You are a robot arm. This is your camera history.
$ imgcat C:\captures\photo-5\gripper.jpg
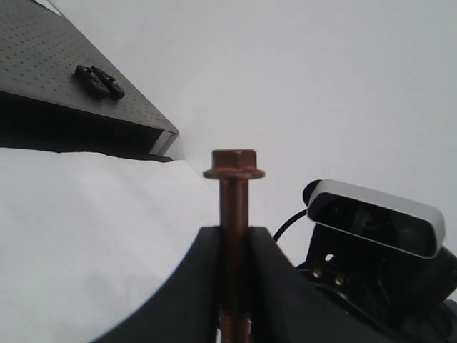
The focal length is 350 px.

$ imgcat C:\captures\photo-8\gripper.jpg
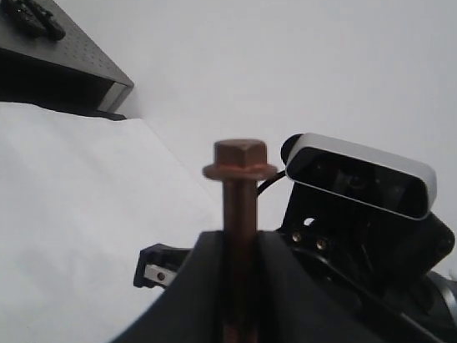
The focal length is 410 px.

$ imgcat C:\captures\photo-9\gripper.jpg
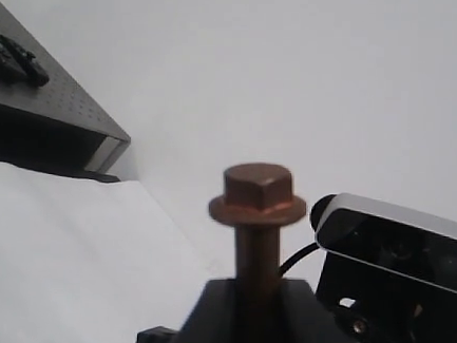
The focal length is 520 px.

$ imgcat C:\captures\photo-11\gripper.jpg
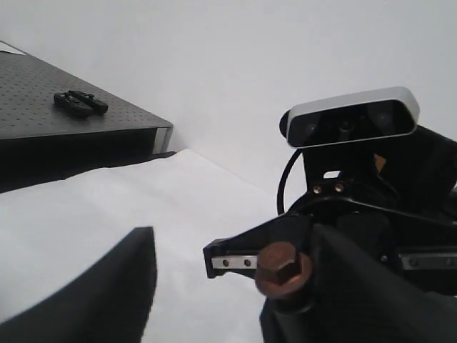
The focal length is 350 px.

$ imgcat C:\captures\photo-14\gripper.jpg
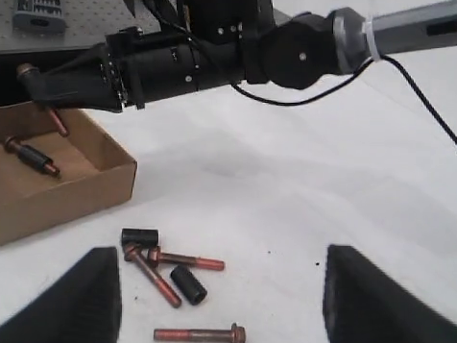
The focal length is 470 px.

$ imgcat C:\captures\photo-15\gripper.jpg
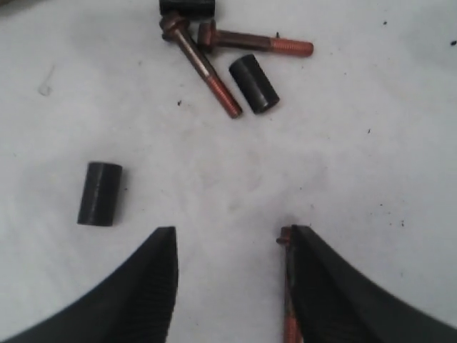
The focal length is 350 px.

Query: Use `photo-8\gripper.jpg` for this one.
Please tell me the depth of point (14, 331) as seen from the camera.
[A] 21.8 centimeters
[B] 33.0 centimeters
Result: [B]
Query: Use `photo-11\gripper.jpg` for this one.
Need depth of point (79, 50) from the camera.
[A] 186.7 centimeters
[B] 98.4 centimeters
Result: [B]
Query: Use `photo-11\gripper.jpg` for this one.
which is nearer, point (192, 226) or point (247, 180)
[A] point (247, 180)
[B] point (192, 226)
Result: [B]
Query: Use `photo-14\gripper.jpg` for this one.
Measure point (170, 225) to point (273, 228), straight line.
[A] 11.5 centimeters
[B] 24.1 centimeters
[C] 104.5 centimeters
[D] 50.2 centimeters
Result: [A]
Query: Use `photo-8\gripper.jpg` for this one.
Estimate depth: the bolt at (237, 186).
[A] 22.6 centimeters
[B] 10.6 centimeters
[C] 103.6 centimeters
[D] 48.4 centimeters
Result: [B]
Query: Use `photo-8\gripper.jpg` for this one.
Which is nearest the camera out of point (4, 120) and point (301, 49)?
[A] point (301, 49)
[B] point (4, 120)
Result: [B]
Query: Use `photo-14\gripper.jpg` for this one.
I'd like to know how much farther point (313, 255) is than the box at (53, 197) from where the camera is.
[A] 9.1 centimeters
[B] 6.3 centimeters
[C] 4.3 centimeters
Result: [A]
